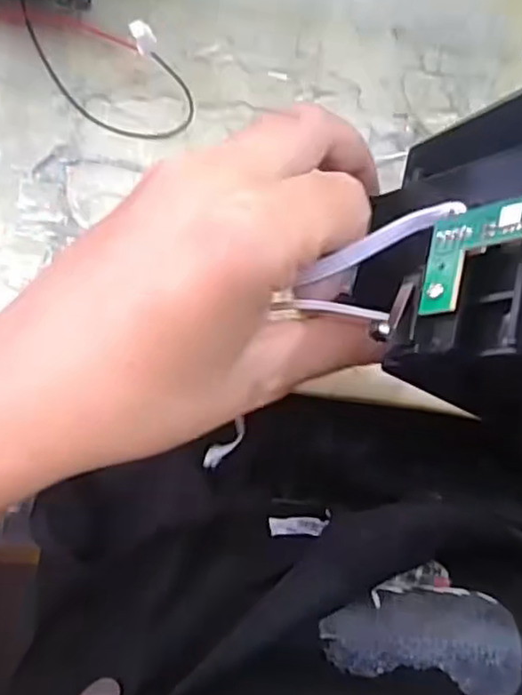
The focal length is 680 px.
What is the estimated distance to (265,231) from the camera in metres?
0.167

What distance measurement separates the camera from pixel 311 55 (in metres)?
0.385

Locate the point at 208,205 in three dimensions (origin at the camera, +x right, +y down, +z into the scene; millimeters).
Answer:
(-12, -35, 170)

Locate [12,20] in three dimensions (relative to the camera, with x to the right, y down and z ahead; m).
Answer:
(-0.131, -0.177, 0.379)

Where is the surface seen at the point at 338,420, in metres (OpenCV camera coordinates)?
(0.052, 0.045, 0.425)

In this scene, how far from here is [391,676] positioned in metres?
0.261

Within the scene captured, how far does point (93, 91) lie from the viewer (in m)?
0.384

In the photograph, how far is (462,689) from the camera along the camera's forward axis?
25.4cm

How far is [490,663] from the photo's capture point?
266mm

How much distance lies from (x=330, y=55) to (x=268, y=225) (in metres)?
0.261

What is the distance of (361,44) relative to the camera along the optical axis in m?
0.386

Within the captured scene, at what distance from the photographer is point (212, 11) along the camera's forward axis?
1.270 ft

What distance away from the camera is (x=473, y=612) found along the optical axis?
281 millimetres
